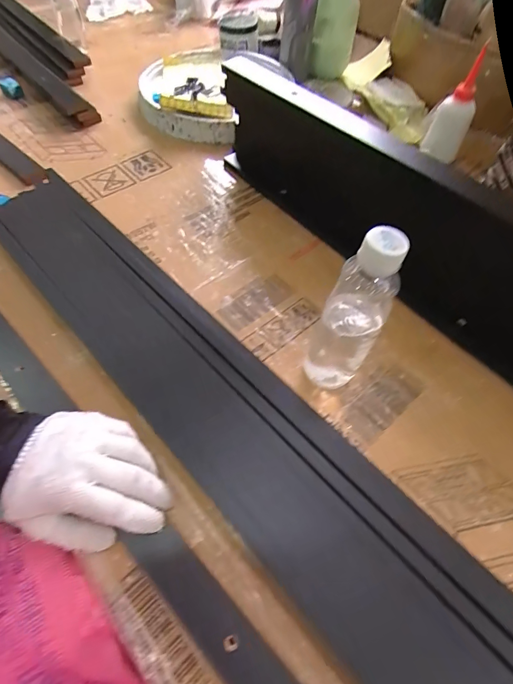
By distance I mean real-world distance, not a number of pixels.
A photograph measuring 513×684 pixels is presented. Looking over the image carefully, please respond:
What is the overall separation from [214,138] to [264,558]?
0.604 meters

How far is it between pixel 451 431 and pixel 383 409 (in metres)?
0.069

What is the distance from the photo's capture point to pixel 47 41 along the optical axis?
68.3cm

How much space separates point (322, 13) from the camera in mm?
650

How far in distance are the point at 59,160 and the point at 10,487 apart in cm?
52.7

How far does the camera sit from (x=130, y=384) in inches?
16.95

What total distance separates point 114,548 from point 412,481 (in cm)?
27.5

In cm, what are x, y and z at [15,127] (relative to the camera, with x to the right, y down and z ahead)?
(-40.9, -36.4, 64.5)

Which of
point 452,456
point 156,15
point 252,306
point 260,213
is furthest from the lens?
point 156,15

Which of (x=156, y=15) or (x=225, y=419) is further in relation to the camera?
(x=156, y=15)

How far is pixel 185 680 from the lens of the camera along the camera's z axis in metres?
0.272

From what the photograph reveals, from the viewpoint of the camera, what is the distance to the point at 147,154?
1.971 ft

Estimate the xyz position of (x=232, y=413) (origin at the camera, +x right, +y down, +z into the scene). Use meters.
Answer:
(-0.024, 0.072, 0.379)

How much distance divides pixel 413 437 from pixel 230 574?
0.712 feet

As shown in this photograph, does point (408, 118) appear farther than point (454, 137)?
Yes

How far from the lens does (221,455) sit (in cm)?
37.1

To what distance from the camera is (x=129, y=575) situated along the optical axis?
0.308m

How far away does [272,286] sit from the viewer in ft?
1.615

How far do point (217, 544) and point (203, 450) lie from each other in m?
0.086

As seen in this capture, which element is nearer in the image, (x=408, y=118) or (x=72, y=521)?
(x=72, y=521)

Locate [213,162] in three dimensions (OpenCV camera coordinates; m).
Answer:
(-0.071, -0.299, 0.632)

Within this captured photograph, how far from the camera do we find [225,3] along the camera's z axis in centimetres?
83.9

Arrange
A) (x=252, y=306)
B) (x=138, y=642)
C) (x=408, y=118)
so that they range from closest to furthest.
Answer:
(x=138, y=642) → (x=252, y=306) → (x=408, y=118)
